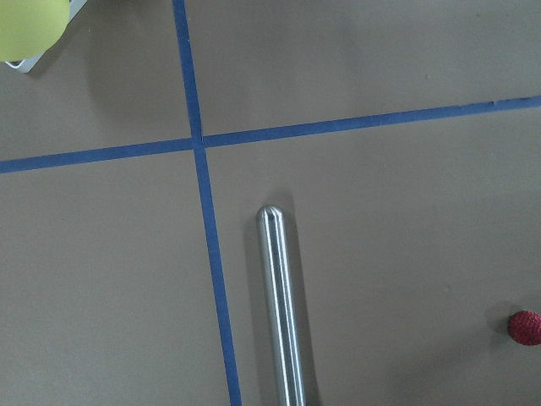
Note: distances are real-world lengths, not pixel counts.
Measure the point at (383, 14) to the point at (92, 135), straight line.
26.6 centimeters

camera to the point at (474, 218) distance pls
35.7 centimeters

Distance from camera to the point at (498, 83): does it exceed 54 centimeters? (Y/N)
N

